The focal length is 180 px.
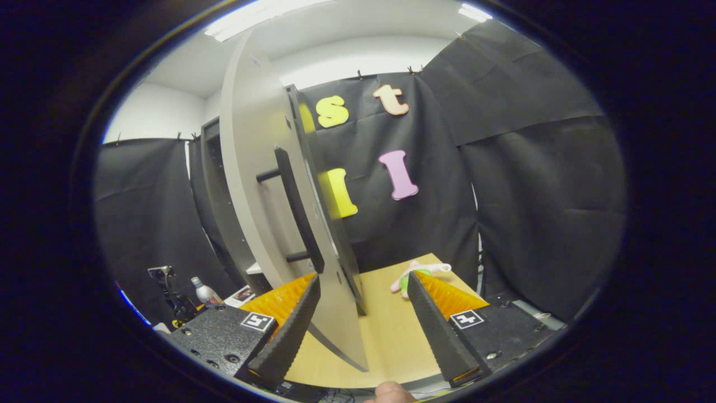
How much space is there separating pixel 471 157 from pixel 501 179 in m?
0.24

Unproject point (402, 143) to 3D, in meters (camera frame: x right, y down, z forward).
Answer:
(0.247, -0.405, 0.951)

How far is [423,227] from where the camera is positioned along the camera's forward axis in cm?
99.9

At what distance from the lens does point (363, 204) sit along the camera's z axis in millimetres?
979

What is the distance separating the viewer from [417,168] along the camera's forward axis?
968 millimetres

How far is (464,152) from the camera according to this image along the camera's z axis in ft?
2.97

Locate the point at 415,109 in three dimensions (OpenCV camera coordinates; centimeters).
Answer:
(35.1, -67.5, 92.7)

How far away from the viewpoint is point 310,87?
0.91 meters

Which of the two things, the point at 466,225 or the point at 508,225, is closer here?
the point at 508,225

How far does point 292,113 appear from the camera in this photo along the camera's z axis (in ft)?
1.34

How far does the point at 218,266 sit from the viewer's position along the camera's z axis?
910mm

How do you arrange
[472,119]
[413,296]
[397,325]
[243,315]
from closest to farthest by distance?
[243,315] → [413,296] → [397,325] → [472,119]

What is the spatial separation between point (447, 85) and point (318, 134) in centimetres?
86.8

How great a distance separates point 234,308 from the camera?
0.217 feet

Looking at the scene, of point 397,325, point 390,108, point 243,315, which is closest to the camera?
point 243,315

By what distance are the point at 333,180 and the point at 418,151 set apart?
522 millimetres

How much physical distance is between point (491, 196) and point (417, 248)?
56.8 cm

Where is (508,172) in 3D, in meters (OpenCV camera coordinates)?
(0.751, -0.194, 0.659)

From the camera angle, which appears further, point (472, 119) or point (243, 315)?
point (472, 119)

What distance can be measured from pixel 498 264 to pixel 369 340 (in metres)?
1.01

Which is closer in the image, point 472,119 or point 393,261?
point 472,119

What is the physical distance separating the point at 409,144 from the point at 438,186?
32.2cm

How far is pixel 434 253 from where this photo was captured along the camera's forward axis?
1020 mm
